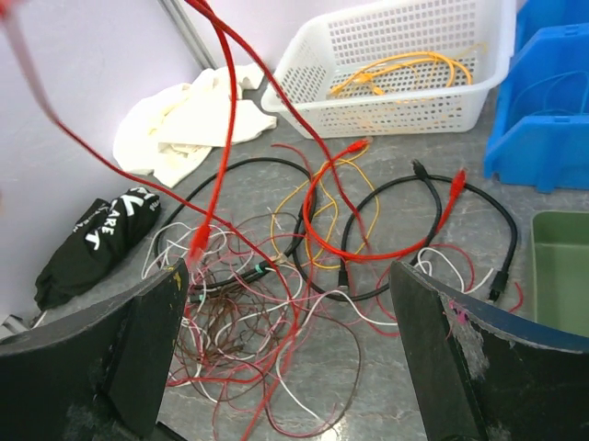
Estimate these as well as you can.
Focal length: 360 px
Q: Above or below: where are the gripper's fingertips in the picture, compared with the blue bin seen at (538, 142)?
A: below
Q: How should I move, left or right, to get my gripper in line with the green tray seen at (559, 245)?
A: right
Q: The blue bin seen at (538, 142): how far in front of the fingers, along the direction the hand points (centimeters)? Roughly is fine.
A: 22 centimeters
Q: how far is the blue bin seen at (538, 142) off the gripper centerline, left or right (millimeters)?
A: right 259 millimeters
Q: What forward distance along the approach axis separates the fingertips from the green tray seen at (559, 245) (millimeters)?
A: 144 millimeters
